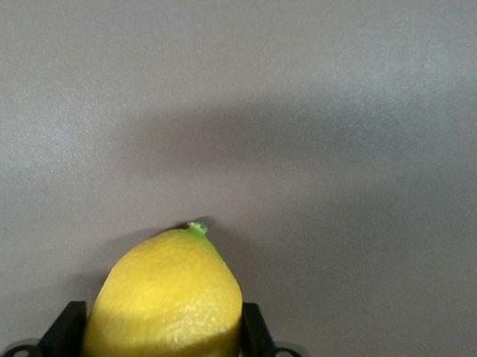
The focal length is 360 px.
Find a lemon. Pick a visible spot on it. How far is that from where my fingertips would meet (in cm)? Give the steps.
Where the fingertips would meet: at (162, 328), depth ≈ 16.4 cm
Lemon: at (160, 348), depth ≈ 12.0 cm
Forward = object depth - fingertip depth = 12.0 - 16.4 = -4.4 cm
Right of the fingertips ≈ 0.2 cm
Down from the fingertips ≈ -1.0 cm
Straight-line distance = √(forward² + right² + down²) = √((-4.4)² + 0.2² + (-1.0)²) = 4.5 cm
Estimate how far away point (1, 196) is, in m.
0.171
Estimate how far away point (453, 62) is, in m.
0.167
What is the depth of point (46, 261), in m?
0.177
